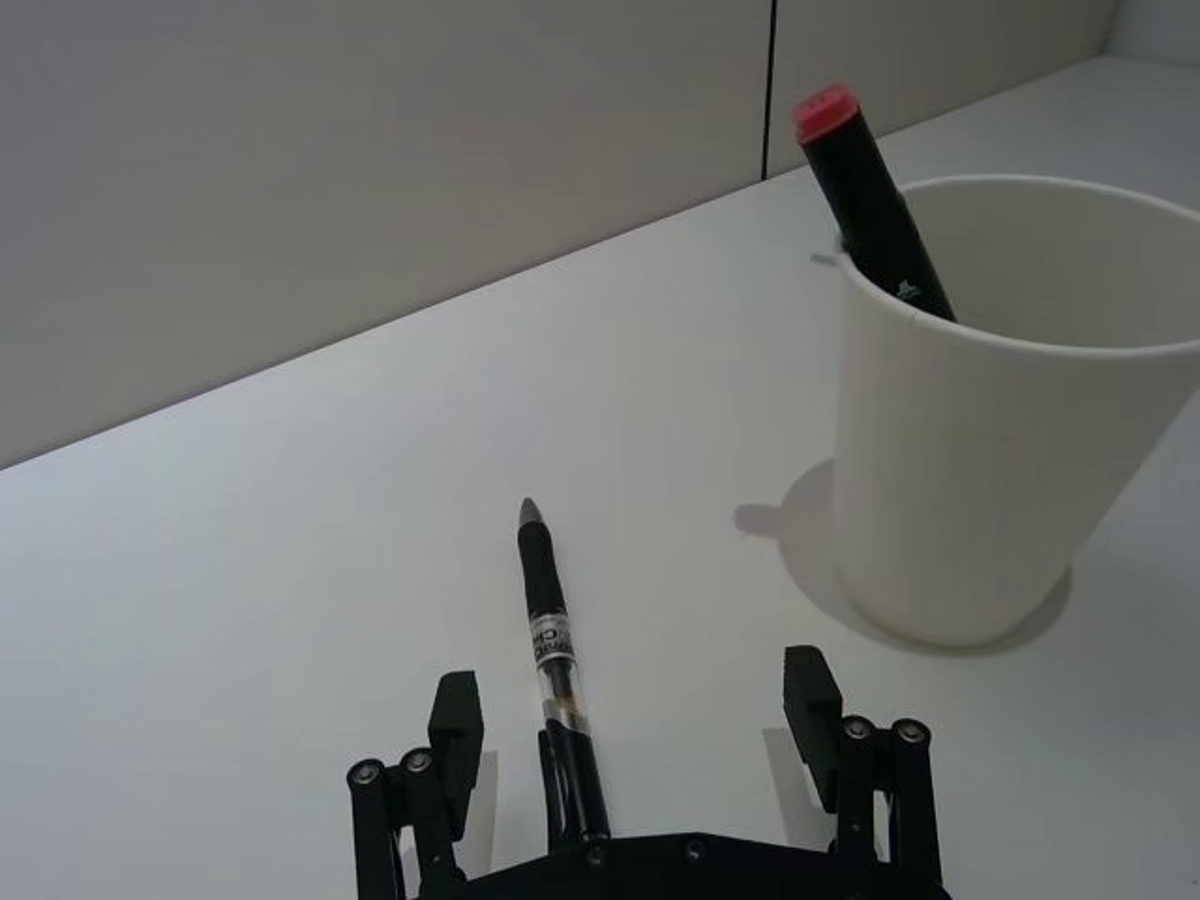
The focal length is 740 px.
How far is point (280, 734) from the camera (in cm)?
22.3
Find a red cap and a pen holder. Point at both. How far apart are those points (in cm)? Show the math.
Red cap: at (825, 113), depth ≈ 15.5 cm
Pen holder: at (975, 471), depth ≈ 17.1 cm
Offset in the image plane ≈ 8.6 cm
Depth offset = 17.1 − 15.5 = 1.6 cm
Distance = √(offset in the image plane² + depth offset²) = √(8.6² + 1.6²) = 8.7 cm
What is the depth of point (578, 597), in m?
0.256
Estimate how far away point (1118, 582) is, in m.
0.244
